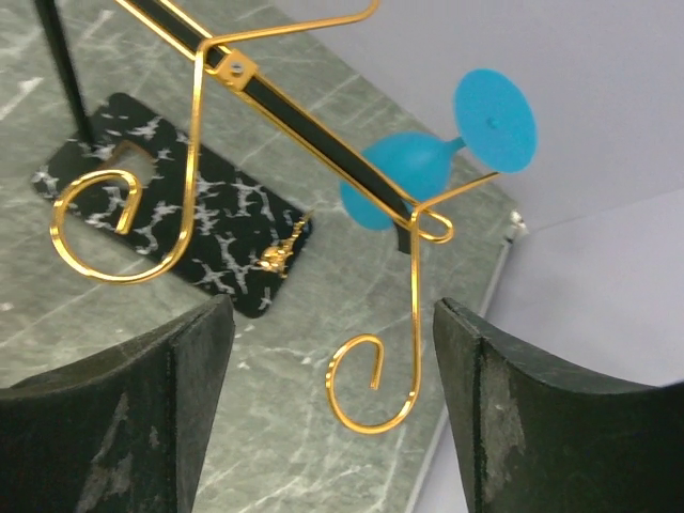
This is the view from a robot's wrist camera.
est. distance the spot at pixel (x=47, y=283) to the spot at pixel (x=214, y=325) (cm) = 37
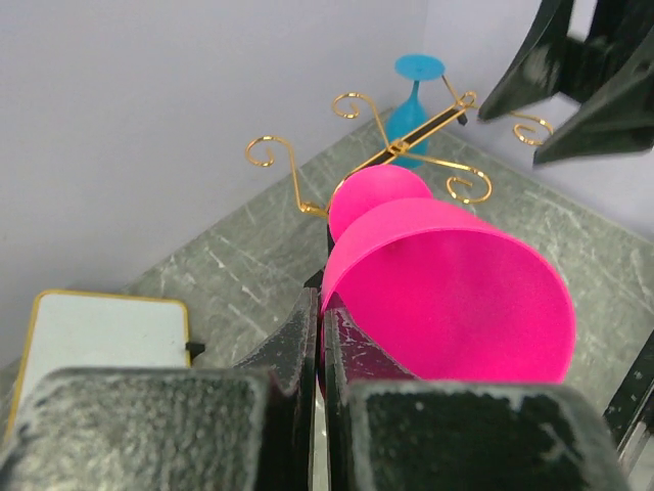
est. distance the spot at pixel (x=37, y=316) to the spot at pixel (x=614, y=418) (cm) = 82
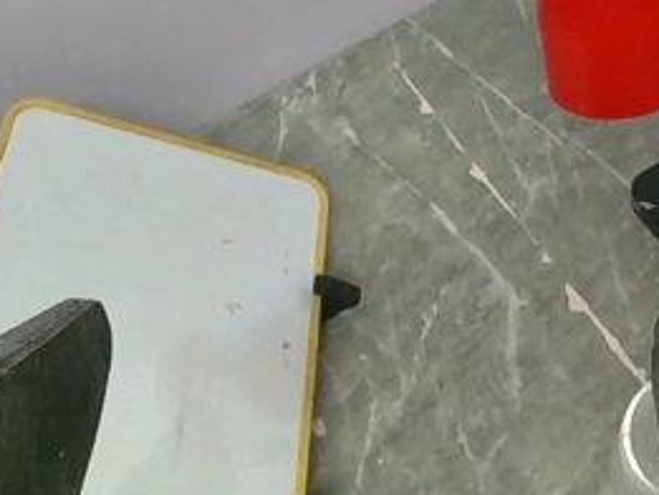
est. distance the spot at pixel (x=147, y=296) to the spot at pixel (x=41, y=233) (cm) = 7
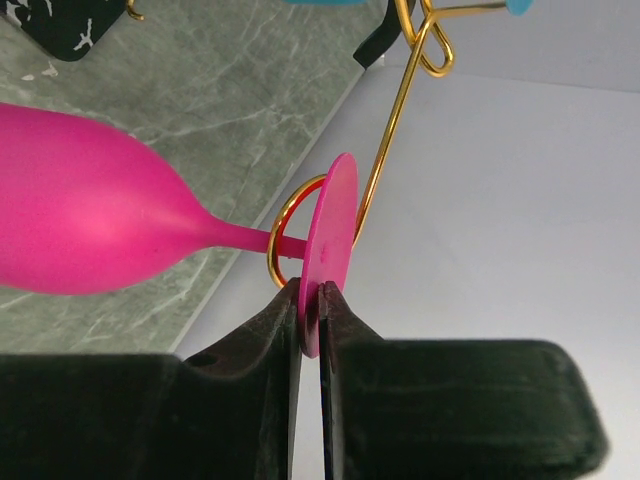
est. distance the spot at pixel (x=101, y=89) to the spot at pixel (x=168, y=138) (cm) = 7
